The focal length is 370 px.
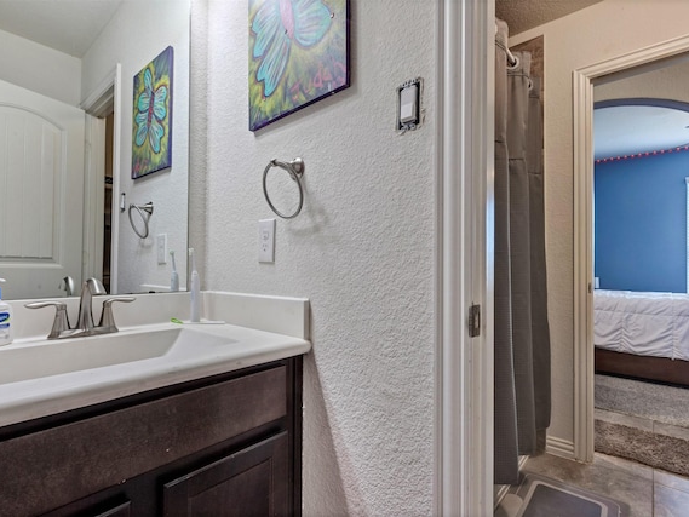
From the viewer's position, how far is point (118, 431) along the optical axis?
0.65m

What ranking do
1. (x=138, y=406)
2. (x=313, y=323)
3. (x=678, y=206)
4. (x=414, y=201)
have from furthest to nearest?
(x=678, y=206)
(x=313, y=323)
(x=414, y=201)
(x=138, y=406)

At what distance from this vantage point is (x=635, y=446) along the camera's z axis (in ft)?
6.27

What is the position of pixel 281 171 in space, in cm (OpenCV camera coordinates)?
(-18, -26, 109)

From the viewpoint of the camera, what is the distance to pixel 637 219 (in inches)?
197

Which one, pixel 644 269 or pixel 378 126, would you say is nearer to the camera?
pixel 378 126

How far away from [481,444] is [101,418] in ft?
2.36

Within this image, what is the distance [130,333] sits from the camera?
3.39 feet

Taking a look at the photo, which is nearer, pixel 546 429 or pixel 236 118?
pixel 236 118

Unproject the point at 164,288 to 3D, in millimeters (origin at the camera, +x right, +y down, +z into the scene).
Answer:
(-619, 103, 1279)

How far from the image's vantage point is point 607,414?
2.31 m

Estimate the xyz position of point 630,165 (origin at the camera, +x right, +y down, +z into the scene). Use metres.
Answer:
(3.85, -1.26, 5.07)

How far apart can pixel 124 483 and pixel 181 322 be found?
0.62 meters

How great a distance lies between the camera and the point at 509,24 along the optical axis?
1958 mm

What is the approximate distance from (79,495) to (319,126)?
36.0 inches

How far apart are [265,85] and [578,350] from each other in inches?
70.4

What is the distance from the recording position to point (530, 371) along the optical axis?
57.3 inches

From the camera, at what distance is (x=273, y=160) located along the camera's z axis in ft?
3.56

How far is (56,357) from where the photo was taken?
2.91 ft

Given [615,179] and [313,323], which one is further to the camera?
[615,179]

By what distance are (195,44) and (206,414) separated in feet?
4.14

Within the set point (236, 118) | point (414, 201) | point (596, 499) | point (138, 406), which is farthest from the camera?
point (596, 499)

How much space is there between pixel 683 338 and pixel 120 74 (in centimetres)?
378
